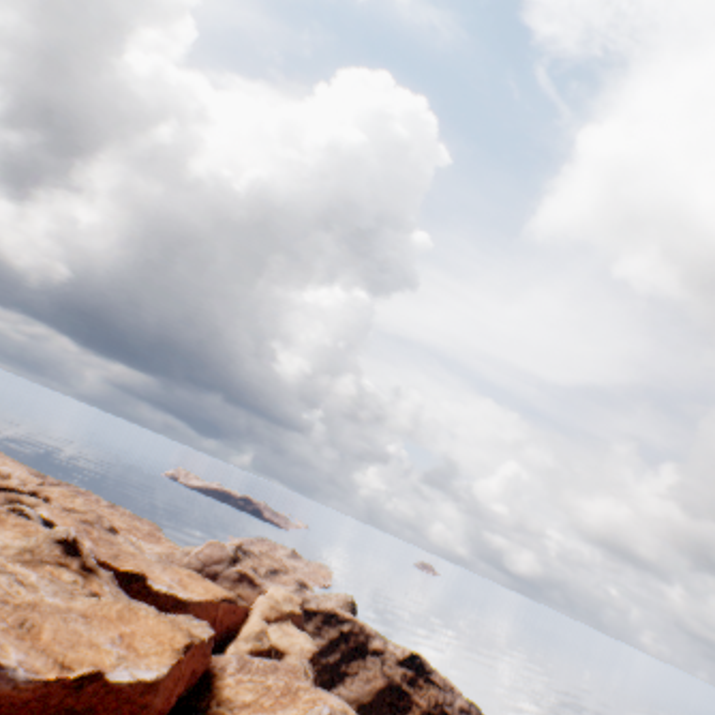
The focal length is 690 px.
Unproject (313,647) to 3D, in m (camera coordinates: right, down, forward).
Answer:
(-4.04, 32.34, 83.10)

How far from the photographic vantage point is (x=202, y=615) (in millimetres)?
79198

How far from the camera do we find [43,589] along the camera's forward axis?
2090 inches

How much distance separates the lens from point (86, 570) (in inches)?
2537

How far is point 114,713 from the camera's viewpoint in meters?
45.1

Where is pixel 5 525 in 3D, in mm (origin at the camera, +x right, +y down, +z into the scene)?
(-30115, 14138, 66401)

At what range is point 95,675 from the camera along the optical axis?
141 ft

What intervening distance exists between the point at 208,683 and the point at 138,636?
19661 millimetres

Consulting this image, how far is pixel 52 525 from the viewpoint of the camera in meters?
72.6

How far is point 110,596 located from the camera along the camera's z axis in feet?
206

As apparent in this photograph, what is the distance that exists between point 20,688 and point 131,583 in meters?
37.1

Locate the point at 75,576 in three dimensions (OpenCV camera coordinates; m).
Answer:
(-22.29, 17.41, 61.63)

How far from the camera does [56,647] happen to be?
45.3 metres

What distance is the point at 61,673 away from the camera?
42081mm
